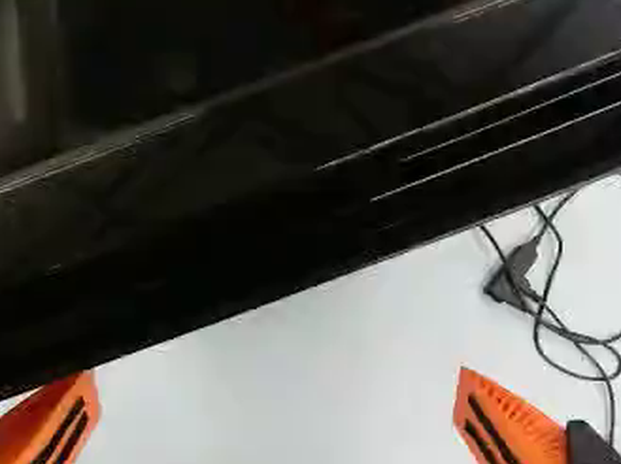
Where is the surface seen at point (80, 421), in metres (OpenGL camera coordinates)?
(-0.085, -0.070, -0.154)

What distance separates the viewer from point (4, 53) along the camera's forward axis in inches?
14.96

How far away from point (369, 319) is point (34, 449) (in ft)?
2.613

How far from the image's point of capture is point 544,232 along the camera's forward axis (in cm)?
92.9

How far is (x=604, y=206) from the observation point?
37.26 inches

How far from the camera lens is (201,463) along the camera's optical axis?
2.703ft

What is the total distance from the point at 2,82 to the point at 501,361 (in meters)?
0.906

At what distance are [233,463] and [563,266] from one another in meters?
0.758

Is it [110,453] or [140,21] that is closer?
[140,21]

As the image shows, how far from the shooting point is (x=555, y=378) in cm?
90.0

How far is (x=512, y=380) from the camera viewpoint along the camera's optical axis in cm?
89.3

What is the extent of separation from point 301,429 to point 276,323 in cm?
21.3

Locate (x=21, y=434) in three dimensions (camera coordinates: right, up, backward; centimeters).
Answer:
(-8.7, -6.1, -12.3)

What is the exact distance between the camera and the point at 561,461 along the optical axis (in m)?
0.124

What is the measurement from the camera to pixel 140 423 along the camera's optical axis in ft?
2.706

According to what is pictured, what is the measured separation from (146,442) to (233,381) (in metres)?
0.208

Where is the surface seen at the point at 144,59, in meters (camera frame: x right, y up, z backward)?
(-0.181, 0.186, -0.501)

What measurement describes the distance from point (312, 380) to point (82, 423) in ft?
2.443

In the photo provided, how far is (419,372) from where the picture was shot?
0.880 m
